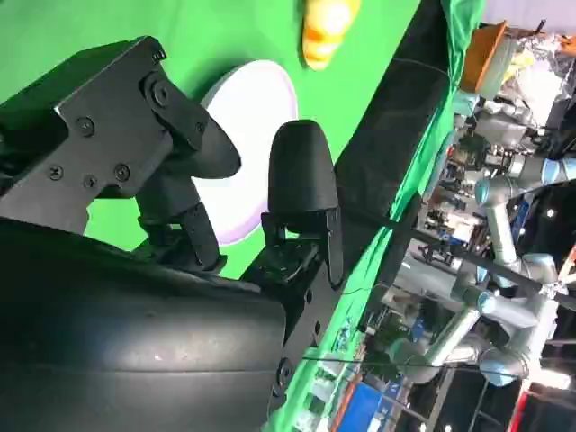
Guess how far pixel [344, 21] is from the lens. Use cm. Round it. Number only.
35

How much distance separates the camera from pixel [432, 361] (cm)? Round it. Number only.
114

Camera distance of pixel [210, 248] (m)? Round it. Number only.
0.14

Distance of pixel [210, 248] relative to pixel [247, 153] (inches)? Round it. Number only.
9

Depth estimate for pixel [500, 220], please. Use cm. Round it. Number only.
110

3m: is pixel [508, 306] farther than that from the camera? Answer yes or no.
No

